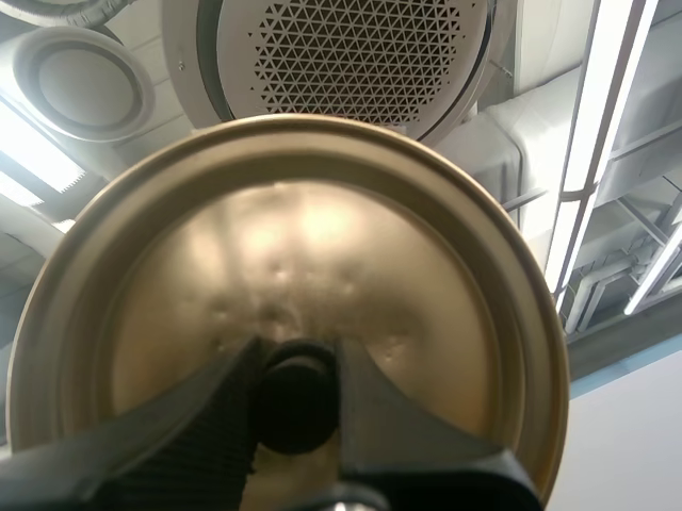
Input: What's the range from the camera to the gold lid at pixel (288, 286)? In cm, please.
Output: 14.8 cm.
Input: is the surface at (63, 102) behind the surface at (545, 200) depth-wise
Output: Nope.
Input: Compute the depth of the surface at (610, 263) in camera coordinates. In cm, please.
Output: 339.3 cm.
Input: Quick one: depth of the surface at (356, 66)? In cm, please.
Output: 110.8 cm.
